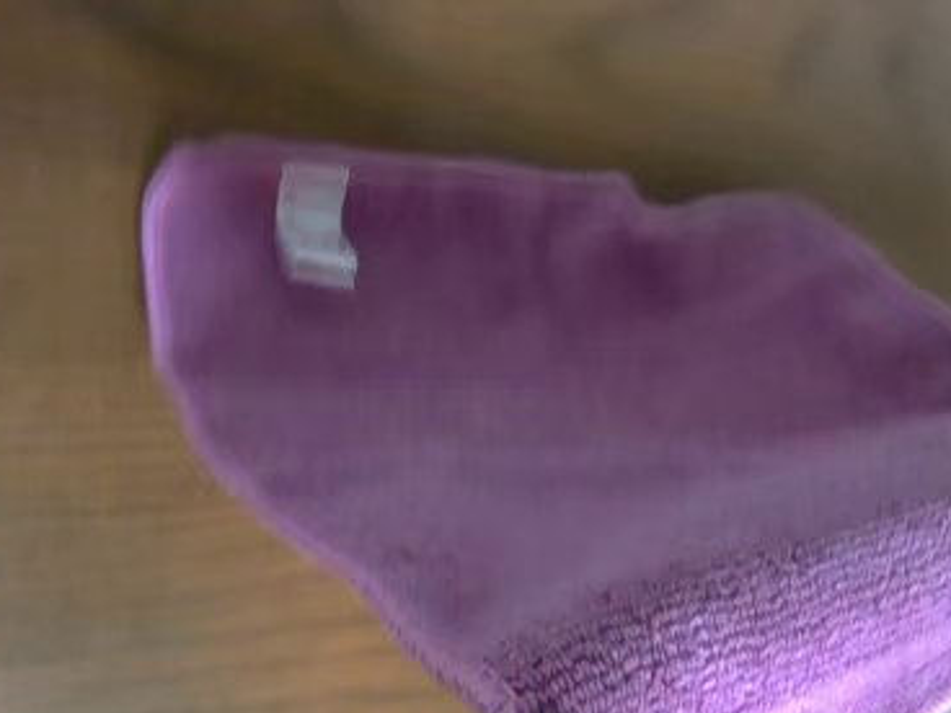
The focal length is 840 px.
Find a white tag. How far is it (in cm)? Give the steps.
Location: (316, 218)
Opposite edges: (317, 164), (317, 285)
Size in pixels = 285 - 164 = 121 px
Actual size ≈ 3.8 cm
Distance from the camera = focal length · actual size / size in pixels = 840 · 3.8 / 121 = 26.4 cm
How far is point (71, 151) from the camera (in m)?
0.23
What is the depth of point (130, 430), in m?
0.24
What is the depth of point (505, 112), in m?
0.31
